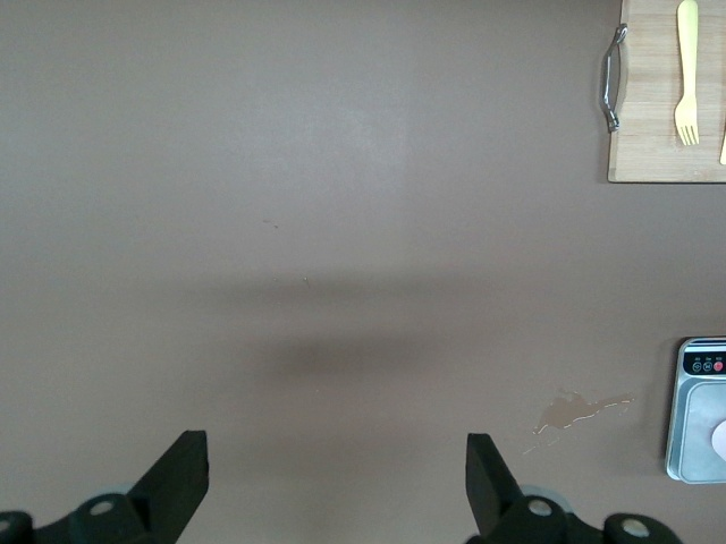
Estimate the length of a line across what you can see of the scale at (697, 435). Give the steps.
True span ≈ 19.9 cm
Opposite edges: (695, 338), (695, 483)
Span in pixels = 483 − 338 = 145 px
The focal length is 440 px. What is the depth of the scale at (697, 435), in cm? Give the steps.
Depth = focal length × true span / span in pixels = 440 × 19.9 / 145 = 60.4 cm
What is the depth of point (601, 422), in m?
0.596
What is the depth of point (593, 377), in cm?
58.3
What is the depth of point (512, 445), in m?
0.595
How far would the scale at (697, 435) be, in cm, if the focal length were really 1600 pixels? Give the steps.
Depth = focal length × true span / span in pixels = 1600 × 19.9 / 145 = 219.6 cm
